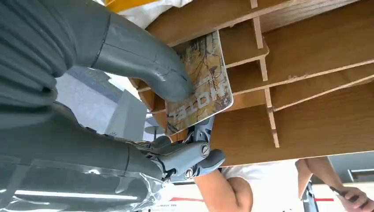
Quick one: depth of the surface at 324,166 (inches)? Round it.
34

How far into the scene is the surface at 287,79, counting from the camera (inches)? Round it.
6

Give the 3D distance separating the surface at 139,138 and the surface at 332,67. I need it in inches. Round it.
49

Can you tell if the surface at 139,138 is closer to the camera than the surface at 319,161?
Nope.

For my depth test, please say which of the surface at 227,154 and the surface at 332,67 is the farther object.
surface at 227,154

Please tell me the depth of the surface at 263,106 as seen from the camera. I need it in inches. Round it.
9

